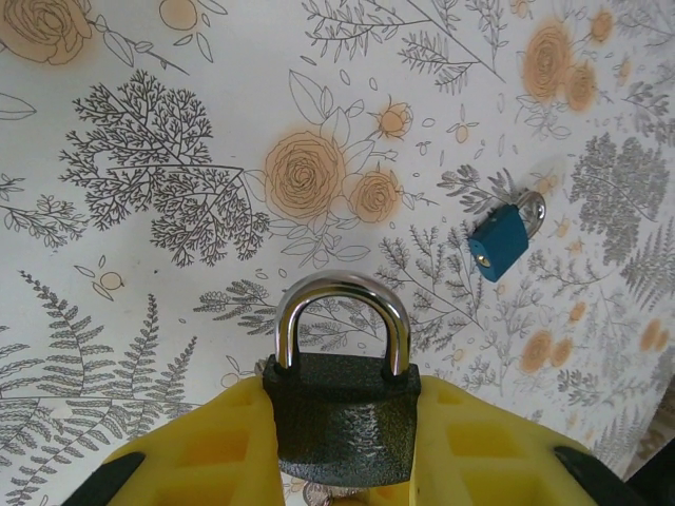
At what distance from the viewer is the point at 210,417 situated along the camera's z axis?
2.95 inches

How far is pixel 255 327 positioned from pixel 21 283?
0.09m

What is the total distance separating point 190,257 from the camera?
0.564 ft

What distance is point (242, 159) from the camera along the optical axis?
17.1cm

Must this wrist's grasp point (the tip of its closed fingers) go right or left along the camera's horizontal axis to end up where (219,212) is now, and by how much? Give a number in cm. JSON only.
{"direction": "left", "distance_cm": 5.3}

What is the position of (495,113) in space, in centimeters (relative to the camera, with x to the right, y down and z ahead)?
(8.9, -8.2, 23.7)

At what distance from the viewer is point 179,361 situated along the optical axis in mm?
182

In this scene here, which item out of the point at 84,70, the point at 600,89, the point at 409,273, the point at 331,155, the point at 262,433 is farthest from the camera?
the point at 600,89

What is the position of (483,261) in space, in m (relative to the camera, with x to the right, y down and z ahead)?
(0.090, 0.005, 0.258)

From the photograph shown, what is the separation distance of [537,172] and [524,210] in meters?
0.03

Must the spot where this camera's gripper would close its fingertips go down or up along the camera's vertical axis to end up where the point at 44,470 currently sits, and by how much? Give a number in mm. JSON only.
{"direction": "down", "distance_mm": 54}

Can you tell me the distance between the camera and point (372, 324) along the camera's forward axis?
0.23 metres

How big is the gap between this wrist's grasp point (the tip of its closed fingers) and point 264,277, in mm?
108

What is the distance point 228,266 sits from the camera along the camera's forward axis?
0.596 ft

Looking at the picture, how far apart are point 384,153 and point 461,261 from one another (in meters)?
0.09

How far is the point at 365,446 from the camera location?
8.3 centimetres

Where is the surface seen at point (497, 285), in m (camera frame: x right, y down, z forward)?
(0.108, 0.022, 0.285)

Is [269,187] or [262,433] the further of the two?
[269,187]

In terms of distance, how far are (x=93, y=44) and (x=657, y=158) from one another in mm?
416

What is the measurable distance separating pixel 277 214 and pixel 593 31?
24.0 centimetres

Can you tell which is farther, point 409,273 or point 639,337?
point 639,337

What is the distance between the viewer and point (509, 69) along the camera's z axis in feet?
0.77

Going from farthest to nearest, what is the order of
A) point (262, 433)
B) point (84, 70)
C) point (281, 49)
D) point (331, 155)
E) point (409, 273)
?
point (409, 273) > point (331, 155) > point (281, 49) > point (84, 70) > point (262, 433)

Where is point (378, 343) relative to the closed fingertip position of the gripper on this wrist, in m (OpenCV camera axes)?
(0.020, 0.018, 0.148)

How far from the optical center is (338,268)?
21.2cm

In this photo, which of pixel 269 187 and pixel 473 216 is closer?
pixel 269 187

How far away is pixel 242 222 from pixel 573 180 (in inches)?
9.67
